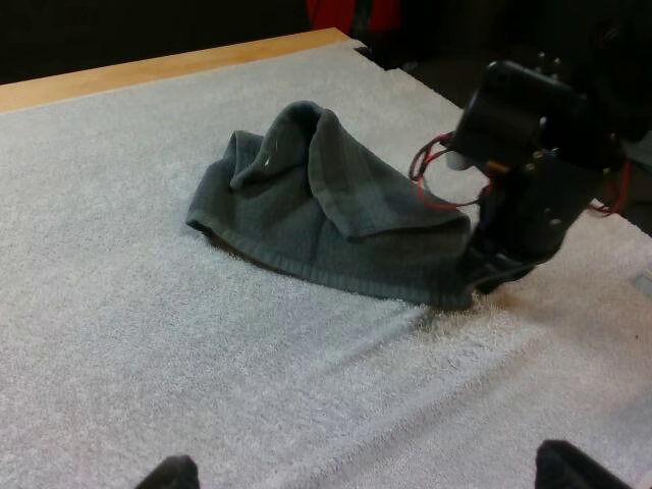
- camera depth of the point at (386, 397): 482 mm.
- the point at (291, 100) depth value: 761 mm.
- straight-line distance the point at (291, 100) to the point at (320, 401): 420 mm.
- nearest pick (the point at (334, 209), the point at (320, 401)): The point at (320, 401).
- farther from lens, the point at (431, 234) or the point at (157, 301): The point at (431, 234).
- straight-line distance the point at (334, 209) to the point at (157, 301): 188 mm.
